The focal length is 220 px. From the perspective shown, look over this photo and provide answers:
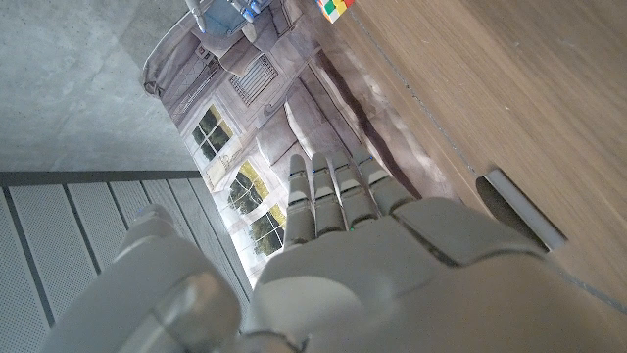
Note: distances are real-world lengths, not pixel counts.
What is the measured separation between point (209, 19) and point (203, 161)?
1.826 ft

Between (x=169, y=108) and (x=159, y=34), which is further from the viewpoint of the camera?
(x=169, y=108)

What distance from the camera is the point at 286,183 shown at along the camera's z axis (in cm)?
80.0

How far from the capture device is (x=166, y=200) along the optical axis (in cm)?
165.8

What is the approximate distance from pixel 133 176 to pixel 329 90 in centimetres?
156.7

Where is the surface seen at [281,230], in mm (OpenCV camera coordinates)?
(-111, 183, 895)

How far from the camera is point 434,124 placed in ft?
1.470

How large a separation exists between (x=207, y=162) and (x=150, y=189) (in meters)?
0.919

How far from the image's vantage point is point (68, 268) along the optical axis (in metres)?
1.033

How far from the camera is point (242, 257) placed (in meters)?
0.934

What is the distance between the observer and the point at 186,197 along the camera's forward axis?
1.822 meters

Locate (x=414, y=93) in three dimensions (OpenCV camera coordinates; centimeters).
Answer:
(21.6, -16.6, 44.2)

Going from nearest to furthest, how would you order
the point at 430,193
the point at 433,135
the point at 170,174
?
the point at 433,135 → the point at 430,193 → the point at 170,174

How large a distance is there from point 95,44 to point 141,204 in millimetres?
957

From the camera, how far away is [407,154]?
698 millimetres

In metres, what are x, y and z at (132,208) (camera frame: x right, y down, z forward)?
(-1.154, 0.156, 1.430)

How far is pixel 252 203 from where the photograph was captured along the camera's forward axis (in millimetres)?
937

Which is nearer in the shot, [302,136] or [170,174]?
[302,136]

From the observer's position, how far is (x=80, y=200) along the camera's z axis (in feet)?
4.036

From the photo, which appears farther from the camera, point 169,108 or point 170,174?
point 170,174

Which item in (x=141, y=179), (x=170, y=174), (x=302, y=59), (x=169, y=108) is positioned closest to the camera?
(x=302, y=59)

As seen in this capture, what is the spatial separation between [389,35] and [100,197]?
171.0 cm

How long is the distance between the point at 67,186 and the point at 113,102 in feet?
1.842
